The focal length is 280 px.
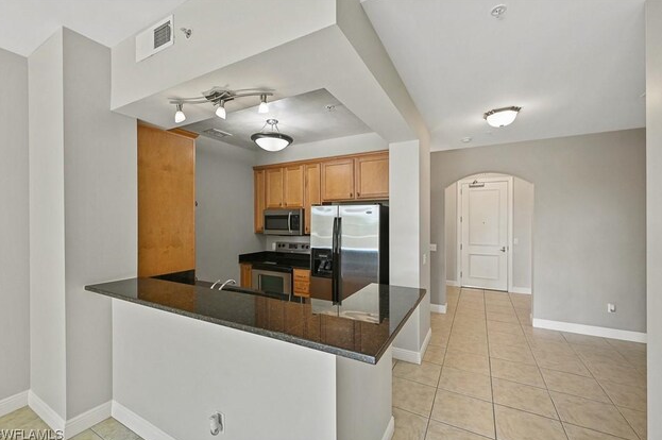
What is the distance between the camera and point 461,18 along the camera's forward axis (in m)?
1.56

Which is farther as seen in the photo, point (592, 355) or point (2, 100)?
point (592, 355)

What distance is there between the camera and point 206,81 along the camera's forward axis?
1.66 meters

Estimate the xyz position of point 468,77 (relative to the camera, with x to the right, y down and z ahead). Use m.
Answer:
(1.06, -1.11, 2.21)

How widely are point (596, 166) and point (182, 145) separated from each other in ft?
16.2

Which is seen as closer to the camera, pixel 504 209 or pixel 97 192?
pixel 97 192

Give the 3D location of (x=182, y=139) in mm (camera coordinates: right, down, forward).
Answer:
(-1424, -768, 2712)

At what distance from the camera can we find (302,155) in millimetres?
4478

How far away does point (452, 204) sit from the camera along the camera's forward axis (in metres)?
6.45

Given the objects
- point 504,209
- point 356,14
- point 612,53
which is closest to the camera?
point 356,14

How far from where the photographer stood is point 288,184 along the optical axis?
450 cm

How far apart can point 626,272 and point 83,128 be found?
5.77 metres

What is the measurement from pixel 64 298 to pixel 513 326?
4924 millimetres

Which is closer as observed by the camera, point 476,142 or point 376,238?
point 376,238

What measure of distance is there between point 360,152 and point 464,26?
236 centimetres

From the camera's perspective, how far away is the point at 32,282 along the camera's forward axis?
2149 mm

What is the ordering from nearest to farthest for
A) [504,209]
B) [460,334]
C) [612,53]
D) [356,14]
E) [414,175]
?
[356,14] → [612,53] → [414,175] → [460,334] → [504,209]

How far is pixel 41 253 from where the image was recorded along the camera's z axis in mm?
2052

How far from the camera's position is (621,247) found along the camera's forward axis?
3564 mm

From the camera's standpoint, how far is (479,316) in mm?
4445

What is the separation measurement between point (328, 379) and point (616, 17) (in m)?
2.40

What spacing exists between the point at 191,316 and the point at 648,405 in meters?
2.17

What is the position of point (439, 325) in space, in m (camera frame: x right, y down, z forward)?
(1.55, 1.51, 4.06)
